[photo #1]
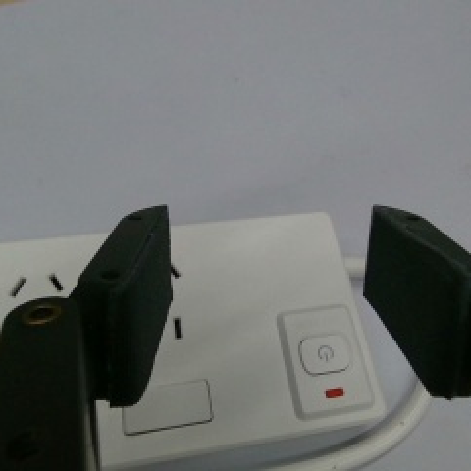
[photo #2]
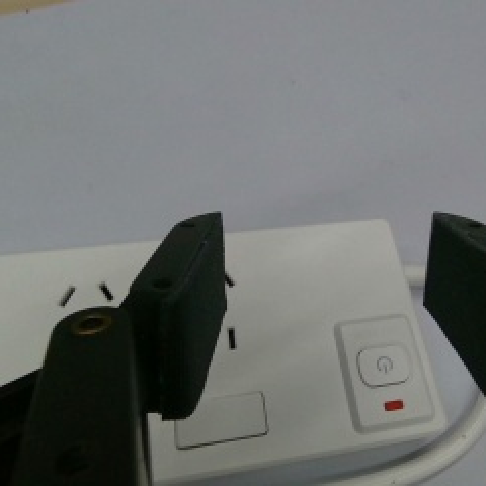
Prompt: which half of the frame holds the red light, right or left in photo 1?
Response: Right

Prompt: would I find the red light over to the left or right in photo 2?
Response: Right

